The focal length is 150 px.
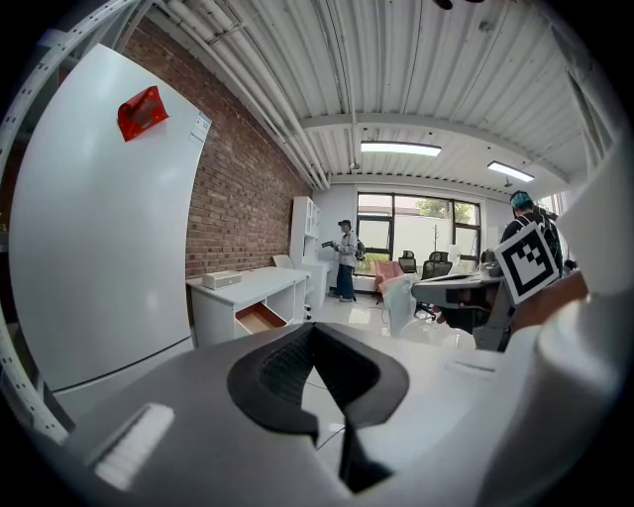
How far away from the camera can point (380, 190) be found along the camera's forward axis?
3.514 m

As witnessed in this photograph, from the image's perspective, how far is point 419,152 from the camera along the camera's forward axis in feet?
5.396

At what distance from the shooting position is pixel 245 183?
56.16 inches

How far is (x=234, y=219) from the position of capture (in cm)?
135.9

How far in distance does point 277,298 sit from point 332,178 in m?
3.210

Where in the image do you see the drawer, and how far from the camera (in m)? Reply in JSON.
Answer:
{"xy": [260, 317], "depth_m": 1.022}

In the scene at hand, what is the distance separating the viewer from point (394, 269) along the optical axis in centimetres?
316.1

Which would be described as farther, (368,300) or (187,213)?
(368,300)

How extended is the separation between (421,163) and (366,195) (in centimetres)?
155.2

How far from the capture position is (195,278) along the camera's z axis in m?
0.981

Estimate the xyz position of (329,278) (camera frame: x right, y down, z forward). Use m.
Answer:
(0.381, 0.598, 3.614)

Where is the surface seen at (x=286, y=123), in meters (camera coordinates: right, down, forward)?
(-0.345, -1.685, 1.538)

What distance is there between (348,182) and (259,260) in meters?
2.915

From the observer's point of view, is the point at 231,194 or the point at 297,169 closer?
the point at 231,194

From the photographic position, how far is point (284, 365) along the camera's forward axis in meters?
0.071

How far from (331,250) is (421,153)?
104.61 inches

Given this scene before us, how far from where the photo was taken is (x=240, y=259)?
1496mm

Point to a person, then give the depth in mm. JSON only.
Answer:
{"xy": [344, 259], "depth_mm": 2850}

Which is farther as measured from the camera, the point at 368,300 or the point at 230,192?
the point at 368,300
